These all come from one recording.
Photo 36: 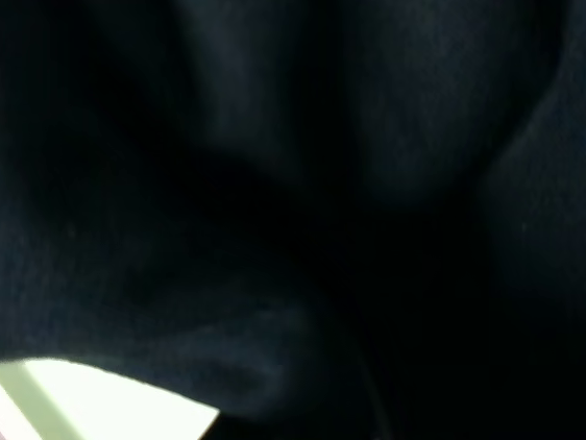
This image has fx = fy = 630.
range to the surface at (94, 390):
22.4 cm
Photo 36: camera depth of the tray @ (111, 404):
22.1 cm
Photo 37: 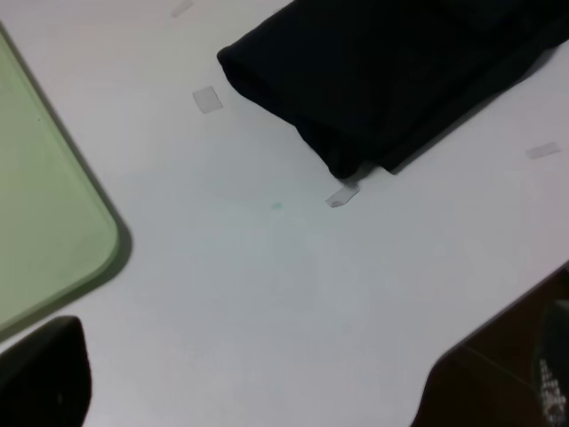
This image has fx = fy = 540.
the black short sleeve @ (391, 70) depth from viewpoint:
45.1 cm
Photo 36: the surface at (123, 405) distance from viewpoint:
21.8 cm
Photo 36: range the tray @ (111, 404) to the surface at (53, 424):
3.1 cm
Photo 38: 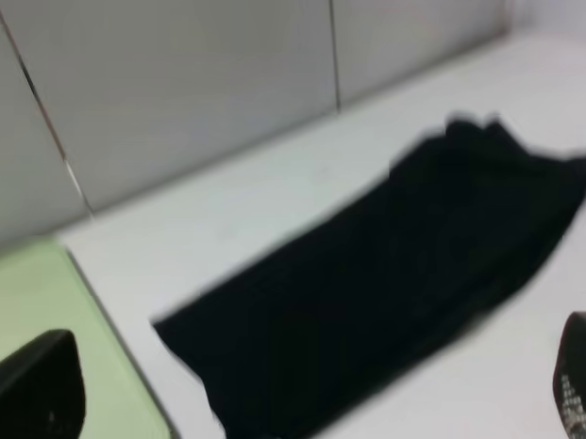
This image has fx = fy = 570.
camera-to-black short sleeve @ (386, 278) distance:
48.2 cm
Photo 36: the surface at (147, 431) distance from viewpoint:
21.4 cm
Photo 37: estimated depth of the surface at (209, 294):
38.8 cm
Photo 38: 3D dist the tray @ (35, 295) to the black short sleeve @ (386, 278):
32.9 cm
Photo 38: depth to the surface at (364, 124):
73.1 cm
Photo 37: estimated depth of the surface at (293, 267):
39.6 cm
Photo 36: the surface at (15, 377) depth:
24.3 cm
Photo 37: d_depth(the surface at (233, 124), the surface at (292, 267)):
7.2 cm
